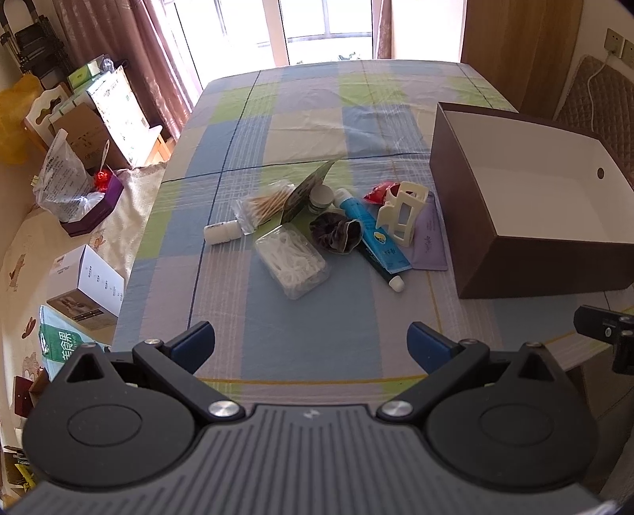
Question: depth of the surface at (176, 180)
Answer: 48.3 cm

Question: depth of the surface at (373, 372)
Answer: 27.7 cm

Question: depth of the surface at (426, 383)
Answer: 6.9 cm

Question: depth of the surface at (257, 287)
Answer: 34.6 cm

Question: depth of the surface at (490, 115)
Answer: 33.7 cm

Question: depth of the surface at (124, 226)
Answer: 81.9 cm

